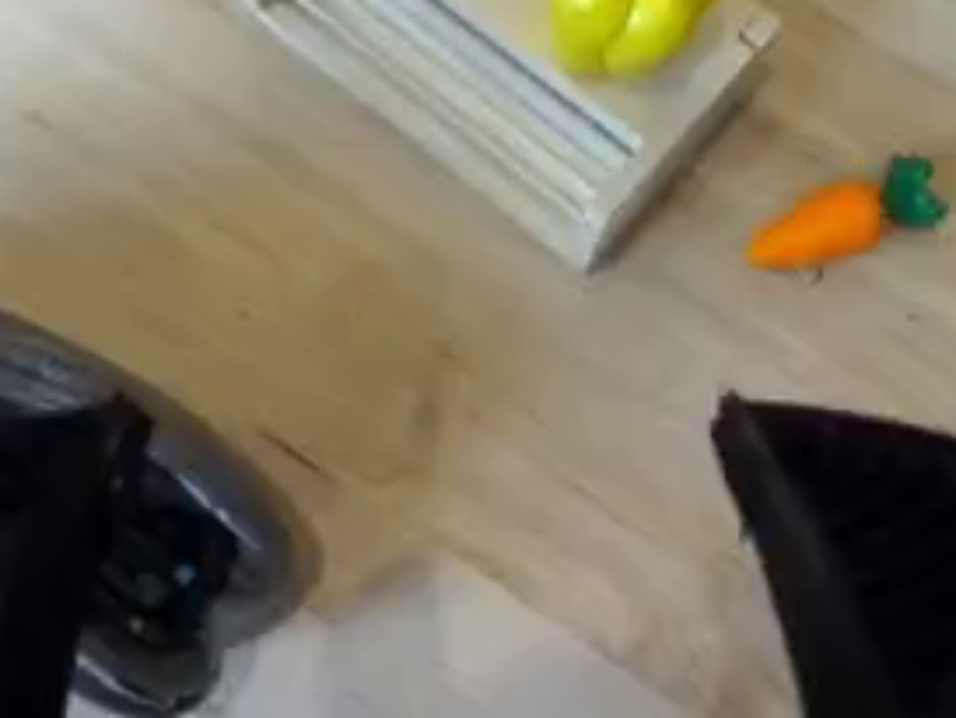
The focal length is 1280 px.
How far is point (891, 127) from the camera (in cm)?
53.0
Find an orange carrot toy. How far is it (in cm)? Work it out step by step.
Pixel: (835, 222)
Edges: (751, 252), (929, 187)
Apparent size = √((929 - 751)² + (252 - 187)²) = 189 px
Physical size ≈ 7.2 cm
Distance = focal length × physical size / apparent size = 1280 × 7.2 / 189 = 48.8 cm
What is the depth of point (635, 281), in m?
0.51
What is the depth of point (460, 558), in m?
0.48
